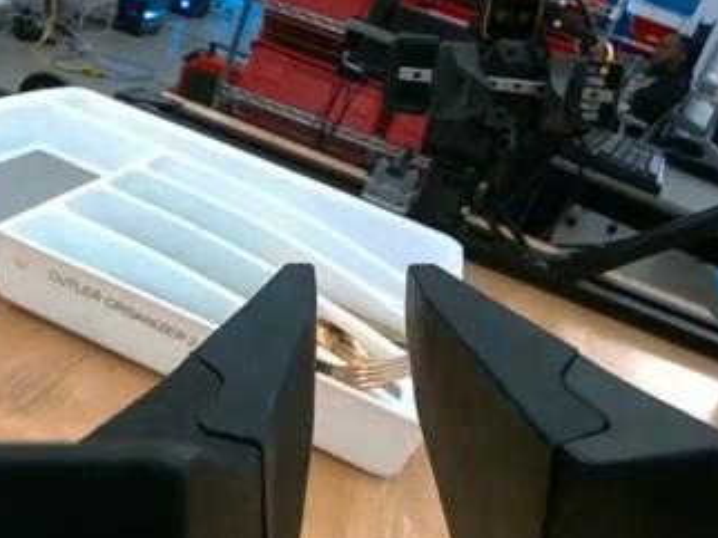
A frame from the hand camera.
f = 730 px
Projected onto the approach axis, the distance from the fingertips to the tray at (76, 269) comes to 24.7 cm.
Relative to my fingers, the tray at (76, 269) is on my left.
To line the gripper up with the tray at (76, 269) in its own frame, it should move 13.1 cm left and 12.3 cm down.
